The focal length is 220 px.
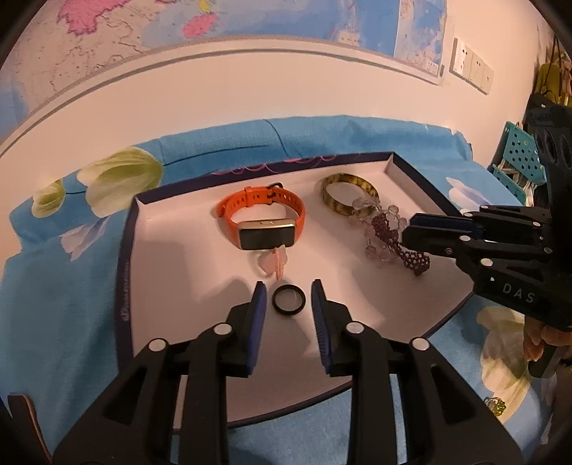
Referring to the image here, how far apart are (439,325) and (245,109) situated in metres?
0.289

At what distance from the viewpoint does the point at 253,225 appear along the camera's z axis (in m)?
0.154

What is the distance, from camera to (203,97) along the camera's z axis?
0.209 metres

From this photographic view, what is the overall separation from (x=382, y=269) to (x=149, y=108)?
29.4 cm

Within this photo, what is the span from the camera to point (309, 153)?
11.03 inches

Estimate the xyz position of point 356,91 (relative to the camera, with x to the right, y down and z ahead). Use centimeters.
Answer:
(10.3, -20.7, 26.6)

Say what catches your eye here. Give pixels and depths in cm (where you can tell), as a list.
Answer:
- white tray (171,250): 16.2 cm
- small glossy black ring (289,300)

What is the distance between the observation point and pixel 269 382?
0.106 metres

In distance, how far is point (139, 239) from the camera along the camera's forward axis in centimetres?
15.7

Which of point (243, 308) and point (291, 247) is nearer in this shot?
point (243, 308)

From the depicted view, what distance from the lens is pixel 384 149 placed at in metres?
0.320

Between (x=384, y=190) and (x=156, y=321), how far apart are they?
10.07 inches

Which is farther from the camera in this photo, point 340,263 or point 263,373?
point 340,263

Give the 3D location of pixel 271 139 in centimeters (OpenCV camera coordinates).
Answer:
(-2.0, -11.3, 25.5)

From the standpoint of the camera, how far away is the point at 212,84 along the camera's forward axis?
0.664 ft

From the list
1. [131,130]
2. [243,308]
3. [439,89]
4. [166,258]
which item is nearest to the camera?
[243,308]

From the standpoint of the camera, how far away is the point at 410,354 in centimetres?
6.1

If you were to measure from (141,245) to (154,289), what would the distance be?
44 millimetres
